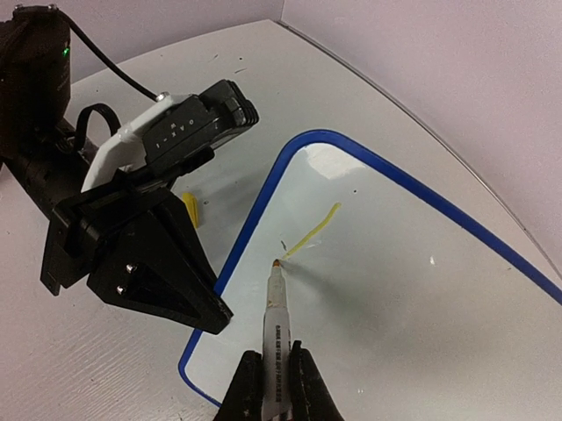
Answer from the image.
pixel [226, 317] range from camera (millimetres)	161
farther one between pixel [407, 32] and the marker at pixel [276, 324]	pixel [407, 32]
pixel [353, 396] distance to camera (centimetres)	15
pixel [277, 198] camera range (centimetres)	14
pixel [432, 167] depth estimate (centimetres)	41
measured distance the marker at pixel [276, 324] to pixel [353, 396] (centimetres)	10
